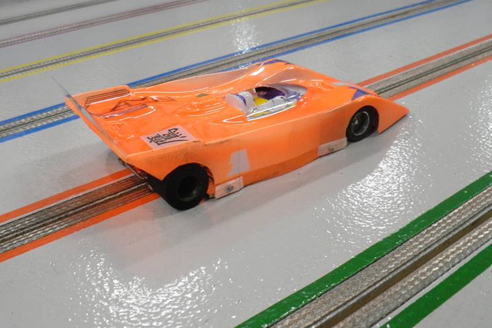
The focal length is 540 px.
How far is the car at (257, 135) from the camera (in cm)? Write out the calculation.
Edge pixels: (117, 156), (404, 107)
Physical size ≈ 15.7 cm
Size in the image = √((404 - 117)² + (156 - 107)²) = 291 px
Depth = focal length × physical size / size in the image = 540 × 15.7 / 291 = 29.1 cm
